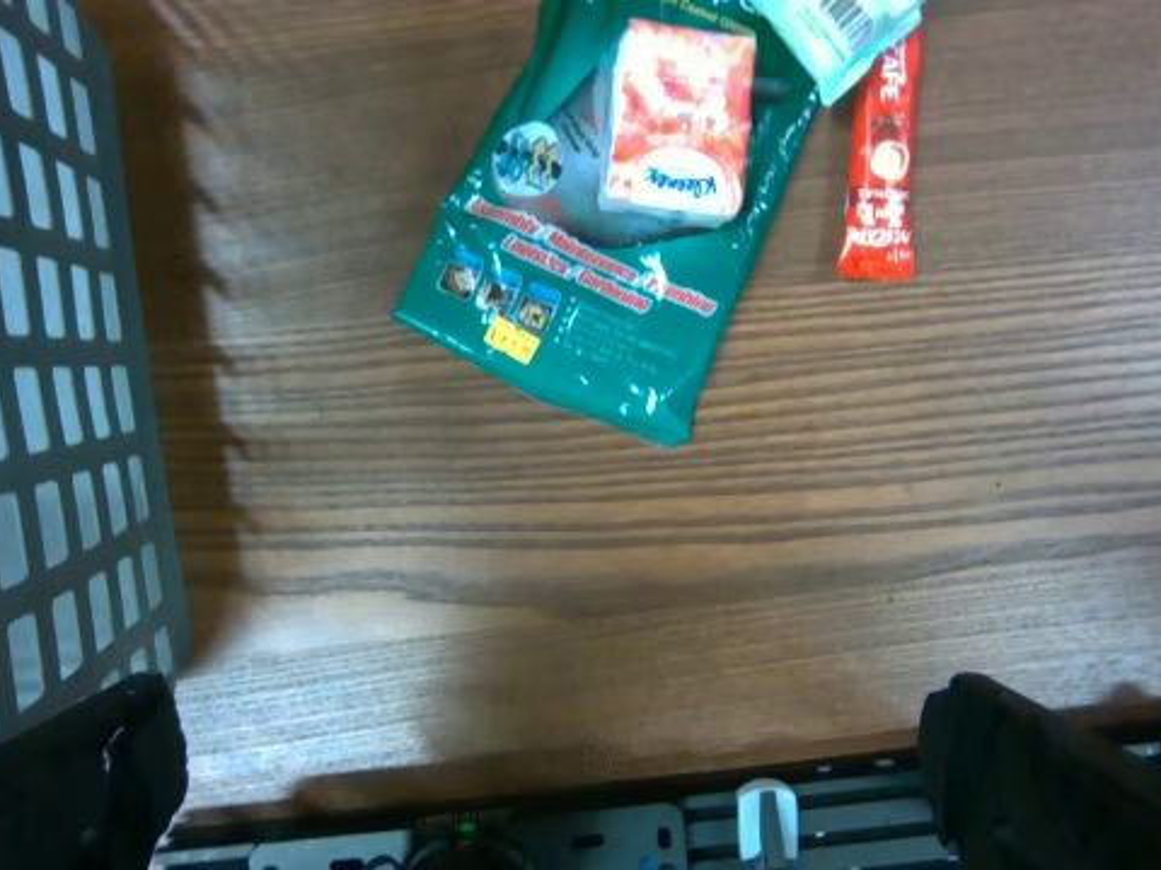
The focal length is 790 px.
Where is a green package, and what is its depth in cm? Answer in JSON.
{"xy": [569, 291], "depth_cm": 33.2}
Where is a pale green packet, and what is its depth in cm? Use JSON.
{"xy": [838, 35], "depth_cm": 31.3}
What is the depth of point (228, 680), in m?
0.374
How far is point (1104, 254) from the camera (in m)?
0.355
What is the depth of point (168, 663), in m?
0.327
